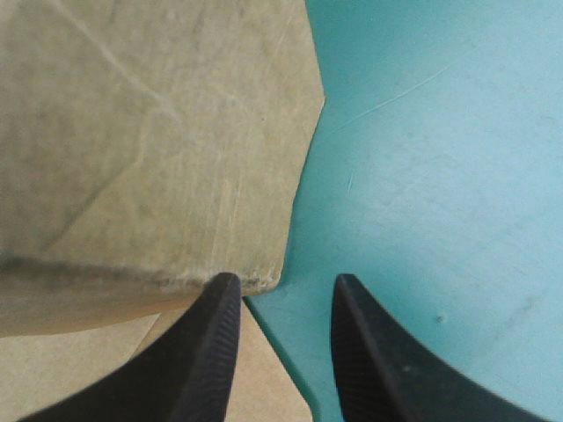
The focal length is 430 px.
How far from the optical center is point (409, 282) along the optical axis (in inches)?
8.05

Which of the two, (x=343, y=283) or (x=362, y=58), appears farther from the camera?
(x=362, y=58)

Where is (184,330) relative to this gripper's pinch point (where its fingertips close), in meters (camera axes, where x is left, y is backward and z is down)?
(0.021, 0.035, -0.004)

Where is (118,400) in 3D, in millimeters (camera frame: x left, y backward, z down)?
(23, -63, 30)

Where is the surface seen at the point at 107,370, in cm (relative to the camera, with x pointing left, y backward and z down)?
(9.0, -22.9, 9.4)

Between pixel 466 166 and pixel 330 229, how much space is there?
2.78 inches

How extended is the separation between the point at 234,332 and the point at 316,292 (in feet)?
0.36

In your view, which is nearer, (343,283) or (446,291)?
(343,283)

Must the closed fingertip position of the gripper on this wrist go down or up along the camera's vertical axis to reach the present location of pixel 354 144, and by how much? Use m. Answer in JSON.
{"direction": "up", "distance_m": 0.055}

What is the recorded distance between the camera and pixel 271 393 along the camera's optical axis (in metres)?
0.21

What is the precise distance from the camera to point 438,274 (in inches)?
7.96

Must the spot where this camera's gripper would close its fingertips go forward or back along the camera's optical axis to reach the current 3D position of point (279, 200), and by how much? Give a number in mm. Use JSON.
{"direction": "forward", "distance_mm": 72}

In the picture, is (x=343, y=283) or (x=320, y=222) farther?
(x=320, y=222)

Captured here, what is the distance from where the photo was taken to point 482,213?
20.2 cm

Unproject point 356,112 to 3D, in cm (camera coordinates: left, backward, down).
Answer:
(-3.9, -22.2, -4.0)

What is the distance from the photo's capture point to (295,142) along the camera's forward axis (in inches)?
7.81

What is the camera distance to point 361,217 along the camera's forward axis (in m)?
0.21

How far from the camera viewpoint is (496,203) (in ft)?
0.66

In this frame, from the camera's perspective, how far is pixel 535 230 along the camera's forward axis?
0.643ft

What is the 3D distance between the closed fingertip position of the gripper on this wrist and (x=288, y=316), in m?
0.10

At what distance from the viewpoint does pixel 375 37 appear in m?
0.23

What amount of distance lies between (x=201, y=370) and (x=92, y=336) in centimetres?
18.8

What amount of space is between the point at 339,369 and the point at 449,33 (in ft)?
0.59

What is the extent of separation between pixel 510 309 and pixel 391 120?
102 millimetres

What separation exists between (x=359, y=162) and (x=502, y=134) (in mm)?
67
